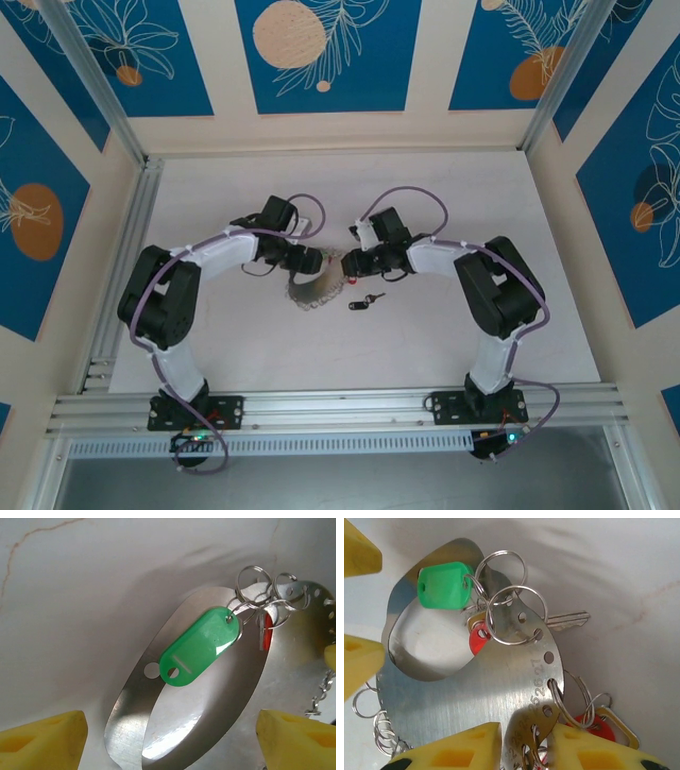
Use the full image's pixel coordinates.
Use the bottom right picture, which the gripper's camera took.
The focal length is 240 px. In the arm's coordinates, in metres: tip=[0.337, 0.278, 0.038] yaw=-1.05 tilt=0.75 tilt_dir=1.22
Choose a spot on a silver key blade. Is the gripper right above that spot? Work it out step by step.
Silver key blade: at (569, 621)
Going straight down, the gripper lands at: (535, 728)
Gap right in the image: about 0.010 m
Gap up in the image: about 0.047 m
Image right, in the arm's axes = (cos(yaw), sin(yaw)) = (cos(-1.05), sin(-1.05)) = (0.498, -0.867)
Image up, in the arm's axes = (-sin(yaw), cos(yaw)) = (0.867, 0.498)
Move = gap right * image right + gap up * image up = 0.010 * (0.498, -0.867) + 0.047 * (0.867, 0.498) = (0.046, 0.015) m
Goal = tip + move = (0.337, 0.278) + (0.046, 0.015) = (0.383, 0.293) m
Distance to move = sqrt(0.046^2 + 0.015^2) = 0.048 m
Lined up (within 0.02 m)? 0.048 >= 0.02, so no
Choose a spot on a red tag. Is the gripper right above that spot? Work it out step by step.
Red tag: at (479, 640)
Going straight down, the gripper lands at: (535, 728)
Gap right in the image: about -0.037 m
Gap up in the image: about 0.040 m
Image right, in the arm's axes = (cos(yaw), sin(yaw)) = (cos(-1.05), sin(-1.05)) = (0.498, -0.867)
Image up, in the arm's axes = (-sin(yaw), cos(yaw)) = (0.867, 0.498)
Move = gap right * image right + gap up * image up = -0.037 * (0.498, -0.867) + 0.040 * (0.867, 0.498) = (0.016, 0.052) m
Goal = tip + move = (0.337, 0.278) + (0.016, 0.052) = (0.353, 0.330) m
Distance to move = sqrt(0.016^2 + 0.052^2) = 0.054 m
Lined up (within 0.02 m)? 0.054 >= 0.02, so no
